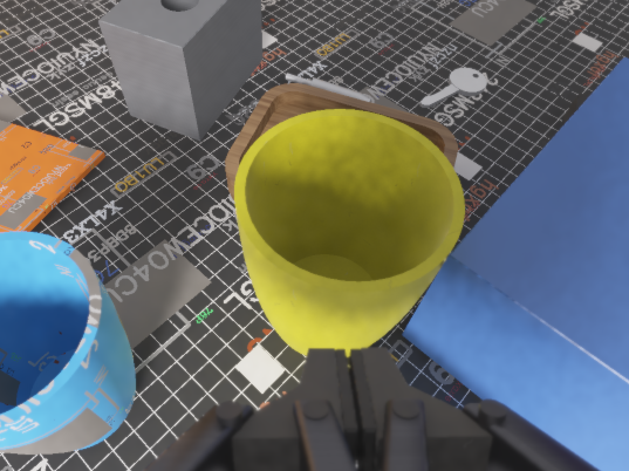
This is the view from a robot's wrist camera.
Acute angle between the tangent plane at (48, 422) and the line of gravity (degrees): 2 deg
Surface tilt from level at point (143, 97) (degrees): 90 deg
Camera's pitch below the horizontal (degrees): 56 deg
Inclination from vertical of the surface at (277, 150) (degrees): 1 deg
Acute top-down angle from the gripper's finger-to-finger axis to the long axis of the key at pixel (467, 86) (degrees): 44 deg
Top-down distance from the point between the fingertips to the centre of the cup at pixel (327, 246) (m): 0.062m
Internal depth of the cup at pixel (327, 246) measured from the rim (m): 0.080m
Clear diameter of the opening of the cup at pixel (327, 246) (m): 0.065m
